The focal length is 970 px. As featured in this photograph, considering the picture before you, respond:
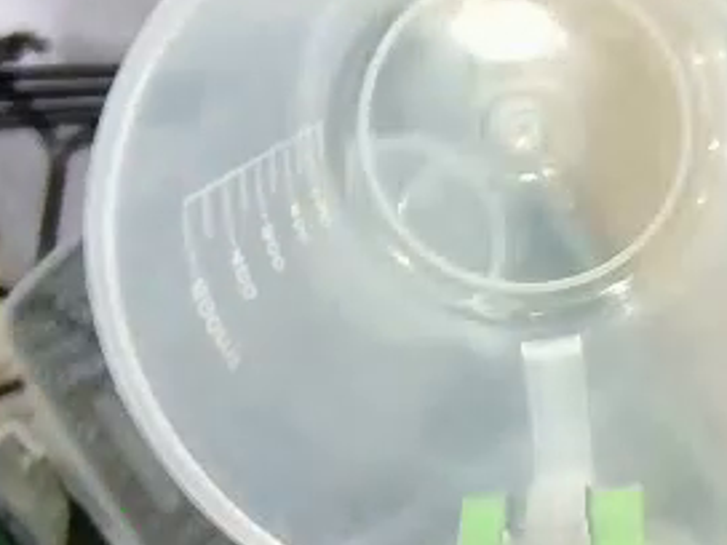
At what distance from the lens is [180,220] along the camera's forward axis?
123 millimetres

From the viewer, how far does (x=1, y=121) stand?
1189 mm

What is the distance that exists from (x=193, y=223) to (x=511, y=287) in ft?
0.28

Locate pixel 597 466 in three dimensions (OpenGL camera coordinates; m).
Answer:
(0.035, -0.029, -0.142)

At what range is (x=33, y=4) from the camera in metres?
1.77

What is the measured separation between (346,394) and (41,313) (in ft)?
1.50

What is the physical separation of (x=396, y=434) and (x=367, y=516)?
0.076 ft

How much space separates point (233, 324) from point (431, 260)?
0.220ft

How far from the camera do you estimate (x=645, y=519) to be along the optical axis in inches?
4.86

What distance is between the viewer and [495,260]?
0.19 metres

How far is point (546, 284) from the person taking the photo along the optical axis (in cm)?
19.2

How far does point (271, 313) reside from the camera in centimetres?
14.6

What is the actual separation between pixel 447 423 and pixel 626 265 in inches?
2.24

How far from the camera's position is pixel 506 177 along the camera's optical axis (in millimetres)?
189

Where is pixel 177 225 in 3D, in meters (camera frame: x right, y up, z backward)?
(-0.024, 0.006, -0.122)

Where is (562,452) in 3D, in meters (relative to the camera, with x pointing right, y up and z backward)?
(0.031, -0.028, -0.149)

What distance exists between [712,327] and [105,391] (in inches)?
19.32

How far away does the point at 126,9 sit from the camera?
1.69 m
